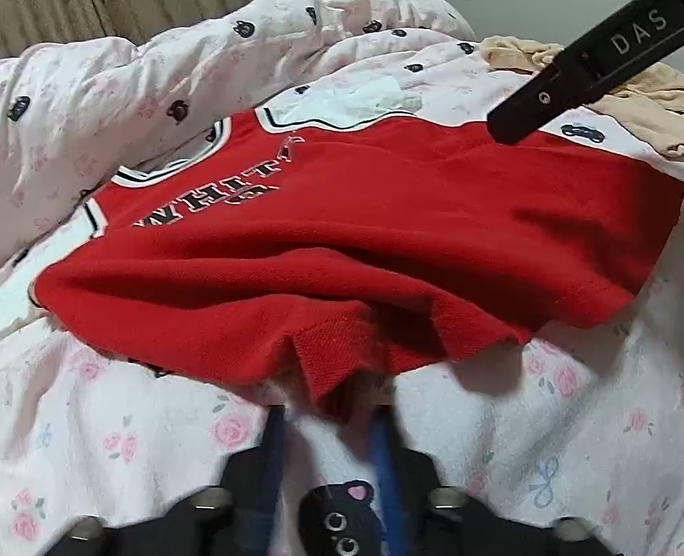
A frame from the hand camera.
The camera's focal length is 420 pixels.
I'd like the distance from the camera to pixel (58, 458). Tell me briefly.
That's 0.123 m.
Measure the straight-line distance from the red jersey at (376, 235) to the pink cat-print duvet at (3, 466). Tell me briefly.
My estimate is 0.184 m.
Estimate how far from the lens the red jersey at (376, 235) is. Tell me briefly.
Looks like 0.149 m.
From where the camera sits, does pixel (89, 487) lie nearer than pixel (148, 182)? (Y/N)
Y
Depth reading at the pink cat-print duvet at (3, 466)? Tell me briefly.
Maybe 0.119 m.
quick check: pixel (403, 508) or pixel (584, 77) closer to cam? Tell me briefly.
Pixel (403, 508) is nearer the lens.
